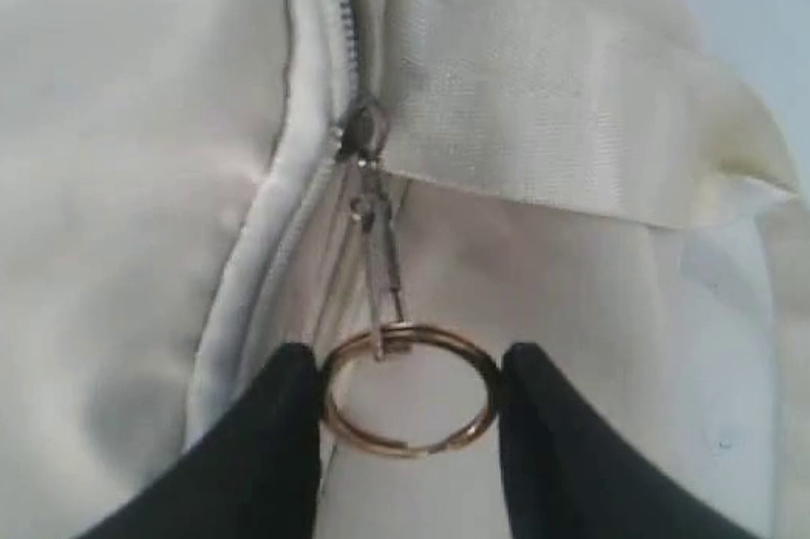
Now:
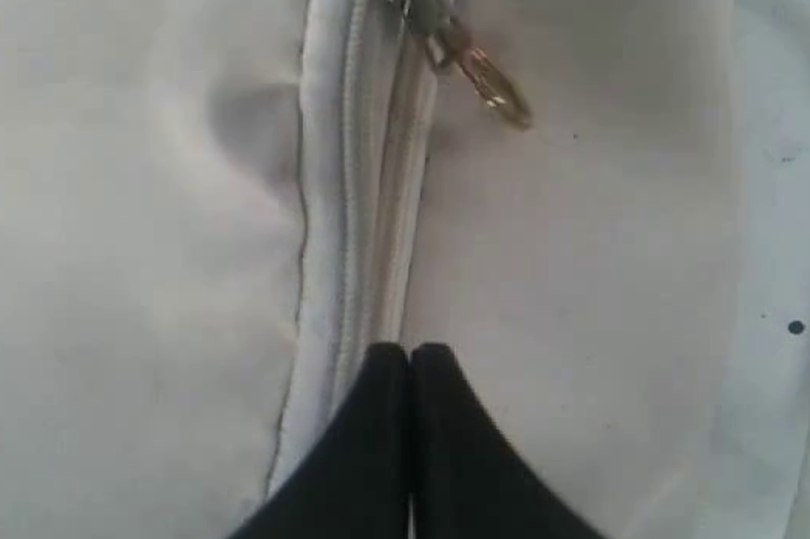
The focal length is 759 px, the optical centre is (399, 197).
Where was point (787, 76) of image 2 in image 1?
[733, 353]
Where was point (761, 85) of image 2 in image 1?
[706, 359]
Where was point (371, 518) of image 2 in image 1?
on the gripper
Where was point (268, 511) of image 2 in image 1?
on the gripper
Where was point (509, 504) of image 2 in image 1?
on the gripper
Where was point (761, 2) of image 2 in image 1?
[708, 272]
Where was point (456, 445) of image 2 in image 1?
on the gripper
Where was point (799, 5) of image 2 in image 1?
[747, 281]
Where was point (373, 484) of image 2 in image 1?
on the gripper
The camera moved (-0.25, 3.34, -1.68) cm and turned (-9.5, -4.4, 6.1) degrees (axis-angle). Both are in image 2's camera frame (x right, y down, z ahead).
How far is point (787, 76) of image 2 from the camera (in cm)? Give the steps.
In image 1: (733, 353)
Lens distortion: small
Corrected for the turn = (733, 353) rotated by (9.5, 4.4, -6.1) degrees = (807, 189)
Shift in y = 189 - 76 = 113 px
Pixels from centre = 189 - 197 = -8 px
Depth = (focal length · move down - pixels from centre · move ahead) / shift = (759 · 3.34 - (-8) · (-1.68)) / 113 = (2535.06 - 13.44) / 113 = 2521.62 / 113 = 22.3 cm
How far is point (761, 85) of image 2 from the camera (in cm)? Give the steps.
In image 1: (706, 359)
Lens distortion: small
Corrected for the turn = (706, 359) rotated by (9.5, 4.4, -6.1) degrees = (779, 197)
Shift in y = 197 - 85 = 112 px
Pixels from centre = 197 - 197 = 0 px
Depth = (focal length · move down - pixels from centre · move ahead) / shift = (759 · 3.34 - 0 · (-1.68)) / 112 = (2535.06 - 0) / 112 = 2535.06 / 112 = 22.6 cm
